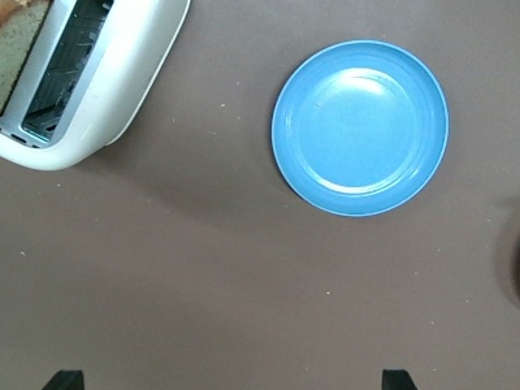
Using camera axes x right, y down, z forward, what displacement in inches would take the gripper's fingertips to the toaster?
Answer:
(-4.2, -7.8, 8.8)
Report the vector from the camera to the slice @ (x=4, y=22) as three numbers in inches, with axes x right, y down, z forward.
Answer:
(-6.8, -4.3, 12.9)
